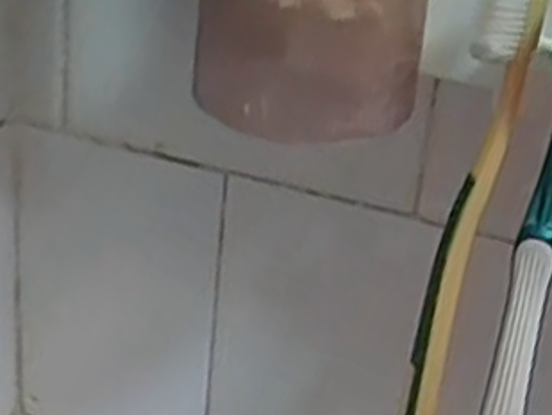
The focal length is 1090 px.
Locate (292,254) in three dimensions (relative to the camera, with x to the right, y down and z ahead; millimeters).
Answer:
(7, 20, 452)

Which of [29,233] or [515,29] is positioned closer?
[515,29]

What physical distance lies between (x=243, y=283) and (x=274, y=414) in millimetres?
64

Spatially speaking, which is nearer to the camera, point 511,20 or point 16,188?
point 511,20

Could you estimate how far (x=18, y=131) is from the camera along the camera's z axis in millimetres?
464

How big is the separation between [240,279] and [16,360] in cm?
12.2

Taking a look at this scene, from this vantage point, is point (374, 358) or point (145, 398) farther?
point (145, 398)

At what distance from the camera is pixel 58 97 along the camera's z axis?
1.490 ft

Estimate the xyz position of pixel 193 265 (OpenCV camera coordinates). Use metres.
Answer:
(-0.038, 0.027, 0.505)

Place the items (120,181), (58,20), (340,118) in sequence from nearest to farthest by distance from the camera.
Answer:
(340,118) < (58,20) < (120,181)

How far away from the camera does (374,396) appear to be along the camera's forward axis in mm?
471

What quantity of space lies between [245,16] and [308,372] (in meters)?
0.224

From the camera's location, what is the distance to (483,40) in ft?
0.896

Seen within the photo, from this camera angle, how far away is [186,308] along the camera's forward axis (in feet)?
1.687

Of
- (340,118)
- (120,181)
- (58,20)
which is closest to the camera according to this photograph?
(340,118)

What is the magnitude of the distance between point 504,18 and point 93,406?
325 mm

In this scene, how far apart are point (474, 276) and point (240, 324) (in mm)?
109

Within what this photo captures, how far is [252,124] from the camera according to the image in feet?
0.893

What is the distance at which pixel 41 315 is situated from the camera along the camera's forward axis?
20.16 inches

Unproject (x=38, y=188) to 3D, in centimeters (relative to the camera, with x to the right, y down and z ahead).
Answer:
(-10.4, -0.8, 48.4)

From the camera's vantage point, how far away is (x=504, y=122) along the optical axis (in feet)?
0.946

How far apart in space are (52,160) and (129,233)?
49 mm

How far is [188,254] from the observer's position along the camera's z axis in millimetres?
502
